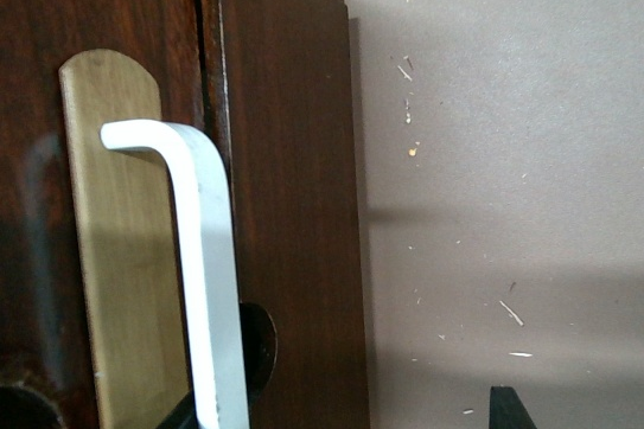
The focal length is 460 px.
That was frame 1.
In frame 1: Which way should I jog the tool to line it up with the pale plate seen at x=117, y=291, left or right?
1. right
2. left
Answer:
2
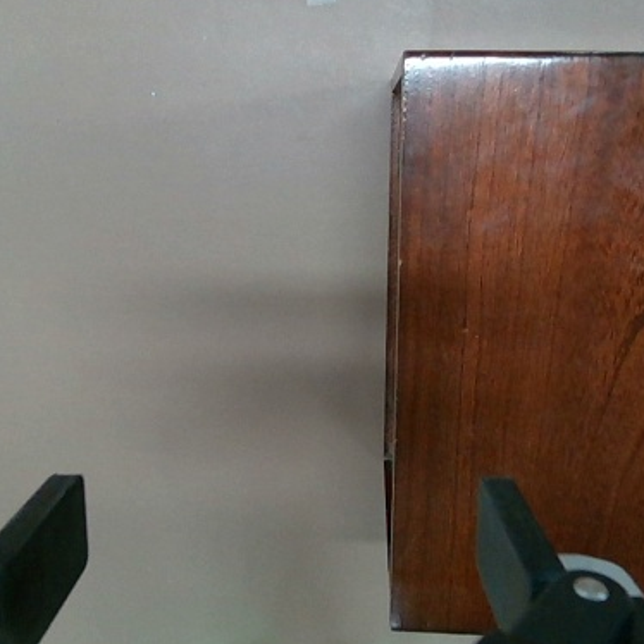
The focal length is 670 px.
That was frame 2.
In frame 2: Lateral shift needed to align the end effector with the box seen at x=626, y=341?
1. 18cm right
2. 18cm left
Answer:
1
